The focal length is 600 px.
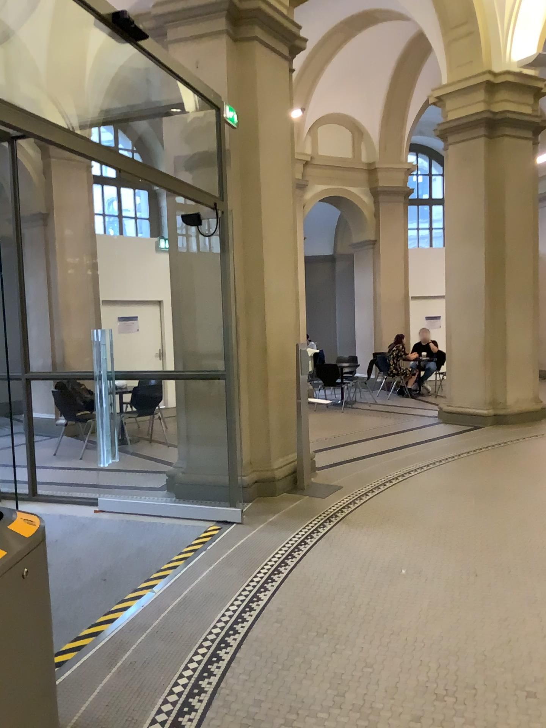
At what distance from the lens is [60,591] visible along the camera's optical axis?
3.52m

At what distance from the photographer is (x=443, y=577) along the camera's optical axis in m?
3.55

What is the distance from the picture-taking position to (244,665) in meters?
2.73

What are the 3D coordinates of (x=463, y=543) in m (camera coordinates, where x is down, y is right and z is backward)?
(1.21, 1.27, -4.05)

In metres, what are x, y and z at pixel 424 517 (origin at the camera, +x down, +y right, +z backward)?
(1.18, 1.13, -4.57)

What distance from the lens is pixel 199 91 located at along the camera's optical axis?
176 inches

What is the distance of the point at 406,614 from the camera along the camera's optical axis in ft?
10.3

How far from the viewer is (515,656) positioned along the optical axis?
2719 mm

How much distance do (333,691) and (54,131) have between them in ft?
9.10

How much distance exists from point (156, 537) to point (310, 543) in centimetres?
111

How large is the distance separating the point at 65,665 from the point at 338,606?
1.39 m

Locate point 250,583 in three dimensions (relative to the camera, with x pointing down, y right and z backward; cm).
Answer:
(130, -14, -356)

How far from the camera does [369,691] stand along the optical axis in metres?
2.52

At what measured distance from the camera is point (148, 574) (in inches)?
148

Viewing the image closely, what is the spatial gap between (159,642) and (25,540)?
1.57 m

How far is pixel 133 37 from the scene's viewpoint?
11.4ft
